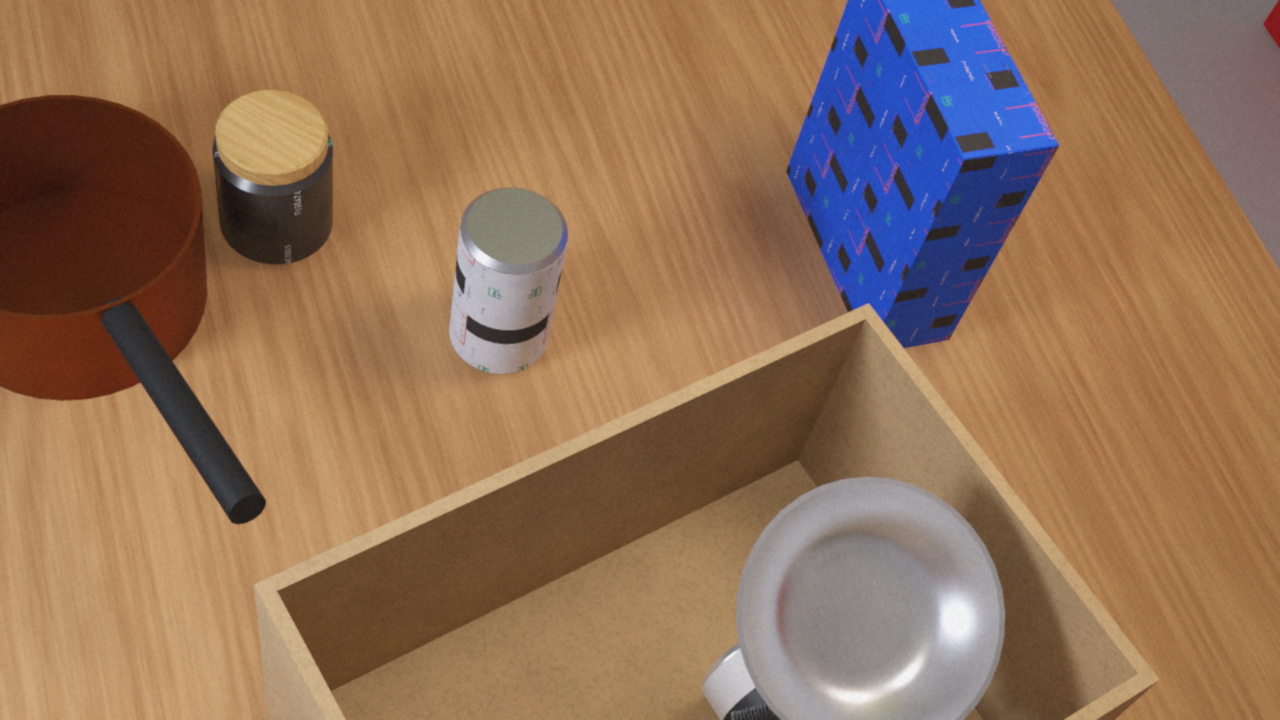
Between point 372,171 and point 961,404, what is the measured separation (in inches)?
17.38

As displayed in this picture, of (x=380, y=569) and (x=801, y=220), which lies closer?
(x=380, y=569)

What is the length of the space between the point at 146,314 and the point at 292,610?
252 millimetres

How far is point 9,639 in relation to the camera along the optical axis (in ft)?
3.075

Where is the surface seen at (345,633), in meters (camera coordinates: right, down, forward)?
(-0.159, 0.148, 0.889)

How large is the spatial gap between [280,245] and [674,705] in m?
0.394

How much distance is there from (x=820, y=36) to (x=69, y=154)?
57.5 cm

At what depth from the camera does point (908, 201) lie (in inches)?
40.80

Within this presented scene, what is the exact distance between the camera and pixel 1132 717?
1020mm

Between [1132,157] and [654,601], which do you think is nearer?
[654,601]

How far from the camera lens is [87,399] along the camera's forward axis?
102.7 centimetres

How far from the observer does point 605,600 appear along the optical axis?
1004 mm

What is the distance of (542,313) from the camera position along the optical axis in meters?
1.036

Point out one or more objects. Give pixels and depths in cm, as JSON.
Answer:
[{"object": "can", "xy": [506, 279], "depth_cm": 98.9}, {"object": "box", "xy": [917, 159], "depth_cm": 101.5}]

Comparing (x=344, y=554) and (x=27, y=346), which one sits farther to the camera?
(x=27, y=346)

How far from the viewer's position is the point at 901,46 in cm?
100.9

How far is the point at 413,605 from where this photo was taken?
91.1 centimetres

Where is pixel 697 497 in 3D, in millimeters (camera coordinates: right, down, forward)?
(36, 86, 1029)
